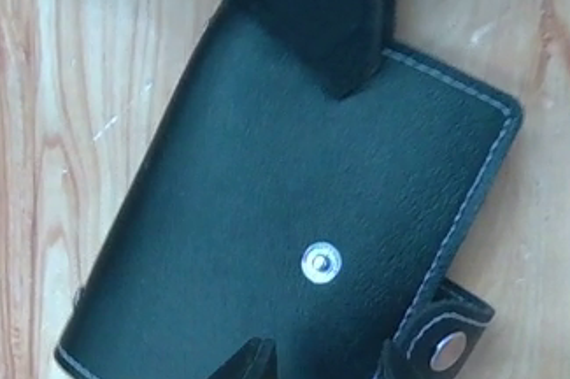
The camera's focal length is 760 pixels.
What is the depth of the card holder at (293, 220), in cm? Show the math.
Real span ≈ 8.9 cm
Edge pixels: (139, 172), (479, 334)
Apparent span = √((479 - 139)² + (334 - 172)²) = 377 px
Depth = focal length · real span / apparent span = 760 · 8.9 / 377 = 17.9 cm
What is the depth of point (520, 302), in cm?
19.0
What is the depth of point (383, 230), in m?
0.166
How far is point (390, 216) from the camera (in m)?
0.166
